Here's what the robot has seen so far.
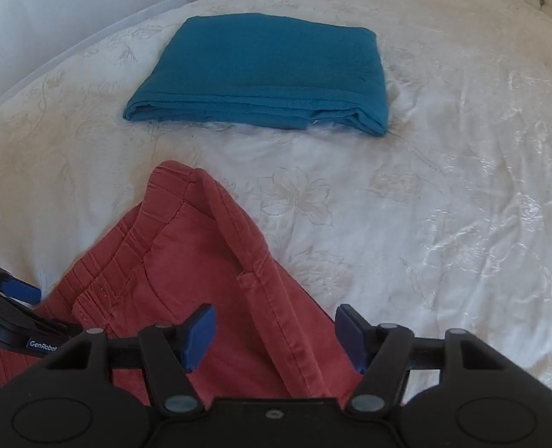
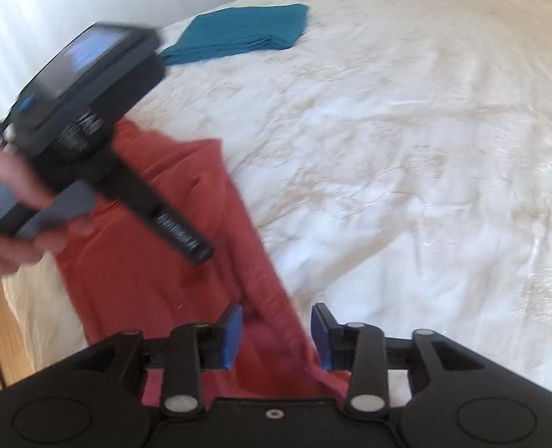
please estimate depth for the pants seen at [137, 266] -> 0.281 meters
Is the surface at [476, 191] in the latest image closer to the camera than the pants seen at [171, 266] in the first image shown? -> no
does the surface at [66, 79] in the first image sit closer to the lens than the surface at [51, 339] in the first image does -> no
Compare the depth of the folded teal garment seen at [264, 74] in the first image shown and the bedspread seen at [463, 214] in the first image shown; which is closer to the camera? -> the bedspread
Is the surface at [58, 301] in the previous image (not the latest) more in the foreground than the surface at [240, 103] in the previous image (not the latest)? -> yes
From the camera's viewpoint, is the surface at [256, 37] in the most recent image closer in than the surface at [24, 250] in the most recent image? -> no
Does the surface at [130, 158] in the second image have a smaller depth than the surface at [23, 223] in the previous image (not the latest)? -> no
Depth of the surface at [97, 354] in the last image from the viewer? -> 0.071 meters
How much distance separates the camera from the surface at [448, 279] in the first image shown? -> 0.246 meters
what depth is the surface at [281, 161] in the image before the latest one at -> 0.317 meters
